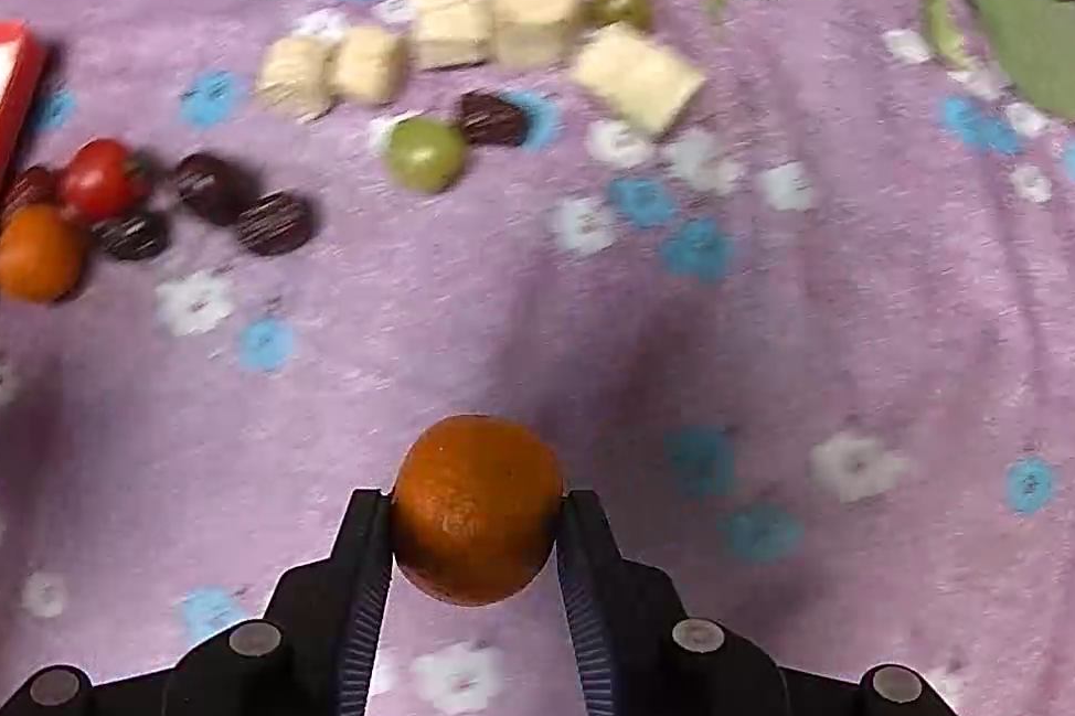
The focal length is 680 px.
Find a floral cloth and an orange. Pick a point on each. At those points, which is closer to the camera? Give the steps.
Floral cloth: at (895, 356), depth ≈ 19.4 cm
Orange: at (479, 485), depth ≈ 11.4 cm
Compare the depths: 11.4 < 19.4
Answer: orange
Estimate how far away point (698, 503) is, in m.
0.19
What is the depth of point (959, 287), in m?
0.20
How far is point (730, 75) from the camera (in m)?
0.23
